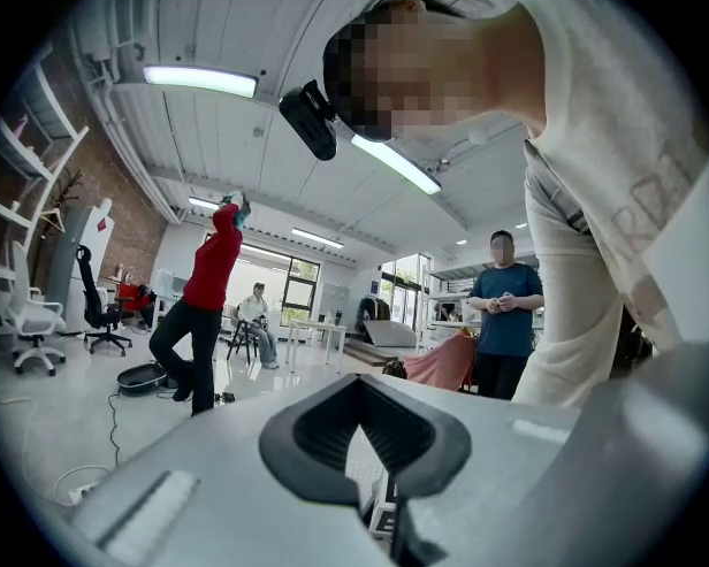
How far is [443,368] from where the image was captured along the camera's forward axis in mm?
1379

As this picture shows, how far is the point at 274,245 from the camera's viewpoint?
16.008 feet

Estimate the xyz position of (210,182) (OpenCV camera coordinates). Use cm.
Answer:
(-260.9, -185.1, 236.0)

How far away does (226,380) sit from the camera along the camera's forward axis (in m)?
1.520

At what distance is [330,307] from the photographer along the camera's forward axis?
16.596ft

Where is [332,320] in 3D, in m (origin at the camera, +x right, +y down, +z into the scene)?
(-0.358, 0.588, 2.715)

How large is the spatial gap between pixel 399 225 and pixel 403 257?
1.304 m

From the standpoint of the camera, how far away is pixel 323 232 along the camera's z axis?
4142mm

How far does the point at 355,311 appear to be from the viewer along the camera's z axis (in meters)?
5.934

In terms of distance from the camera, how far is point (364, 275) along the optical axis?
623.7 cm

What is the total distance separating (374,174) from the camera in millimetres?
2219

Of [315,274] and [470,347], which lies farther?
[315,274]

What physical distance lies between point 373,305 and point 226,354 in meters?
4.533

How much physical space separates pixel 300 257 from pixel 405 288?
4362 mm

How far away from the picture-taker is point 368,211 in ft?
10.172

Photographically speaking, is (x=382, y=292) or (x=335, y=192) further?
(x=382, y=292)

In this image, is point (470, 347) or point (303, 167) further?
point (303, 167)

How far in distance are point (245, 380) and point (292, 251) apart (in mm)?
4107

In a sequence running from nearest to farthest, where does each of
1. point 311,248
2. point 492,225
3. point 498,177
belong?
point 498,177 < point 492,225 < point 311,248

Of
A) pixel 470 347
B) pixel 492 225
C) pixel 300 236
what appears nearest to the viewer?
pixel 470 347

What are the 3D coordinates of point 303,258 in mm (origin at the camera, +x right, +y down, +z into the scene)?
(-1604, -798, 5305)

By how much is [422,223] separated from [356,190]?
1467 millimetres

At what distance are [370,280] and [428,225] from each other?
134.65 inches
